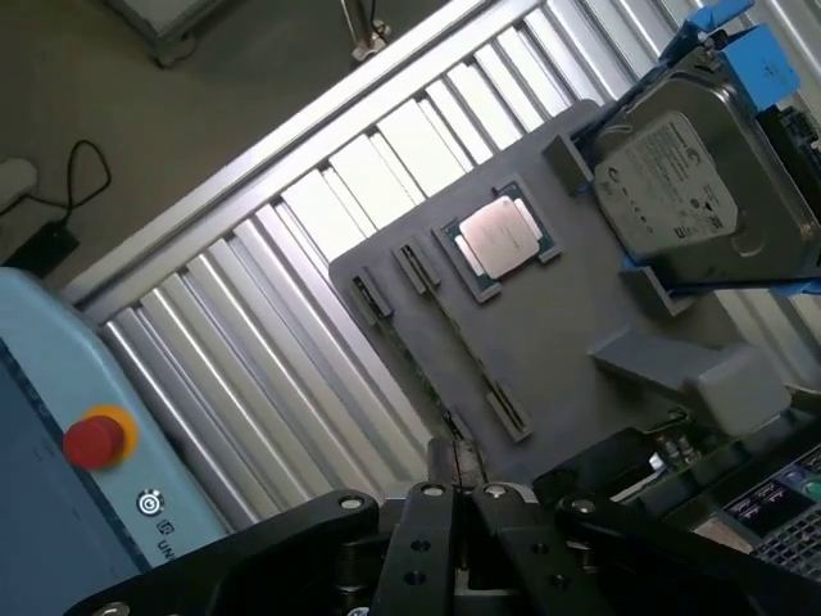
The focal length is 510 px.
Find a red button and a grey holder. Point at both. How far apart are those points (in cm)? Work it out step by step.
Red button: at (93, 442), depth: about 28.7 cm
Grey holder: at (731, 385), depth: about 19.4 cm
Gap in the image plane: about 31.0 cm
Depth gap = 28.7 - 19.4 = 9.3 cm
Total distance = sqrt(gap in the image plane^2 + depth gap^2) = sqrt(31.0^2 + 9.3^2) = 32.4 cm
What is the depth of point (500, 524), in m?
0.096
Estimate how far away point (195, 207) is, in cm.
33.9
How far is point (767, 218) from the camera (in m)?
0.196
